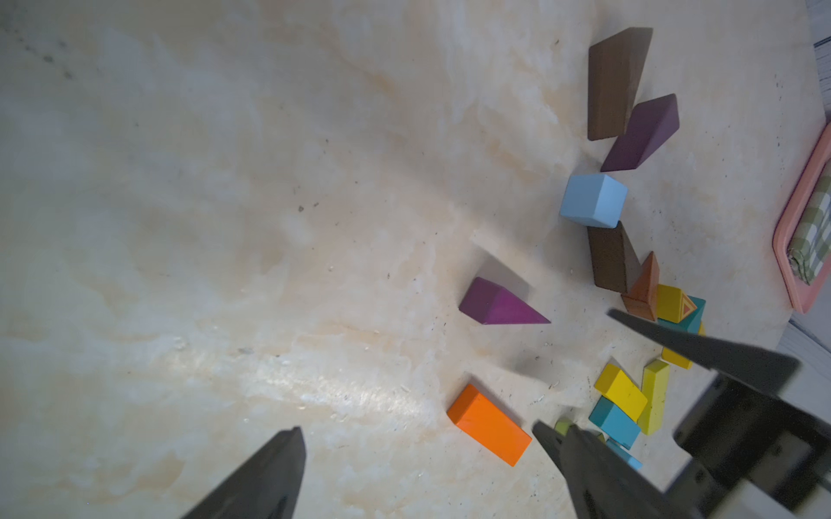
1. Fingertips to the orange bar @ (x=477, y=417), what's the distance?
Roughly 0.139 meters.
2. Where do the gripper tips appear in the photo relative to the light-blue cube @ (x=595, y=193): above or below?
The gripper tips appear below the light-blue cube @ (x=595, y=193) in the photo.
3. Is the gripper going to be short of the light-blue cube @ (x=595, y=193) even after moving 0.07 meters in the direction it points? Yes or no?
yes
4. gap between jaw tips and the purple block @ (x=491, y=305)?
Close to 0.107 meters.
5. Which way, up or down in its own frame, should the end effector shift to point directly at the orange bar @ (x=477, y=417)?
Move the gripper down.
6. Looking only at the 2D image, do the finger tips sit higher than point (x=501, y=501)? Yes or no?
Yes.
